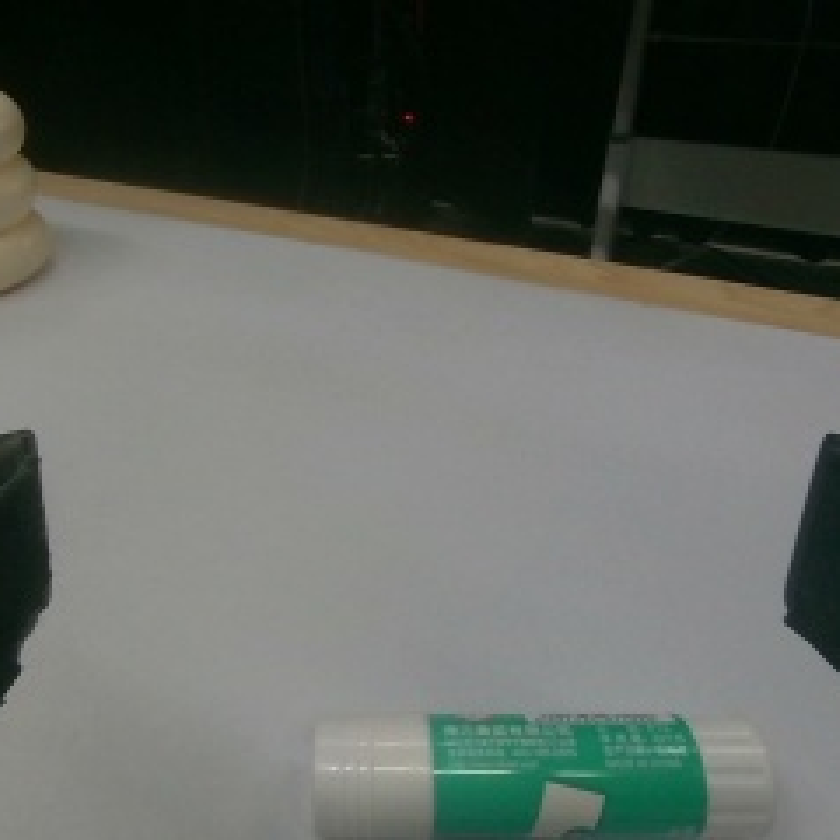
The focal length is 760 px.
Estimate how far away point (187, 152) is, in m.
1.525
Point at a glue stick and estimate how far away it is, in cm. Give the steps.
Location: (418, 775)
Endpoints: (316, 777), (771, 777)
Size in the image = 771 - 316 = 455 px
Physical size ≈ 9.6 cm
Distance = focal length × physical size / size in the image = 760 × 9.6 / 455 = 16.0 cm
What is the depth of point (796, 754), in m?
0.185
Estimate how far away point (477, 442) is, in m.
0.296
